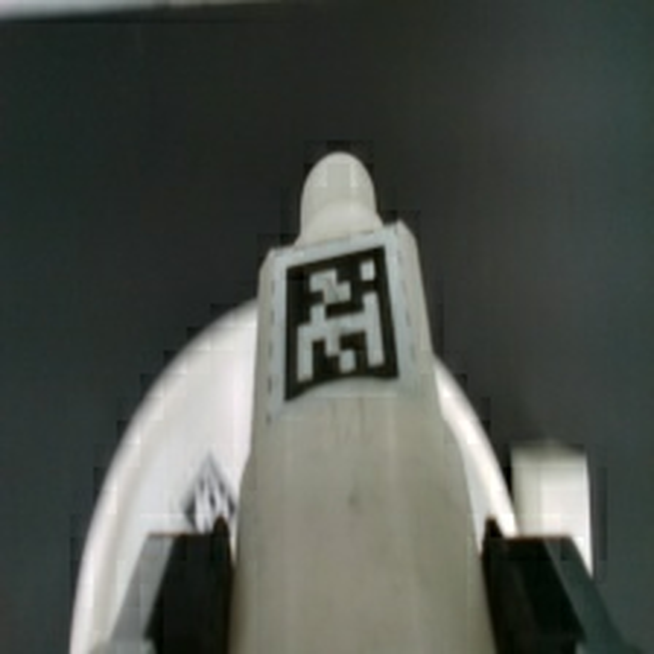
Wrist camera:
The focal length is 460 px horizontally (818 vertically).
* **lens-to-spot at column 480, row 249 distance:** 0.220 m
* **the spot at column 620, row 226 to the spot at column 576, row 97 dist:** 0.041 m
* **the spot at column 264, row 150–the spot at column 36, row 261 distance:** 0.107 m
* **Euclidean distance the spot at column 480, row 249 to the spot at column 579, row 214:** 0.049 m
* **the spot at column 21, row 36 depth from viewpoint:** 0.212 m
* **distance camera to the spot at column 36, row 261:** 0.211 m
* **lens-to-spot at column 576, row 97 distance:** 0.223 m
